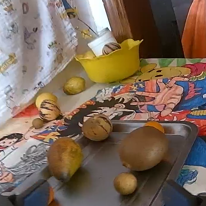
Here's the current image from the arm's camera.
Identify whichever of the small tan fruit at (125, 183) and the pointed brown-yellow fruit at (64, 158) lies farther from the camera. Answer: the pointed brown-yellow fruit
How wide does the hand have to open to take the small tan fruit at (125, 183) (mm)? Answer: 27 mm
Tell me if the pointed brown-yellow fruit at (64, 158) would slide into a 20 mm opening without touching the sides. True or false? Answer: false
Looking at the kiwi at (143, 148), how wide is it (mm)? Answer: 62 mm
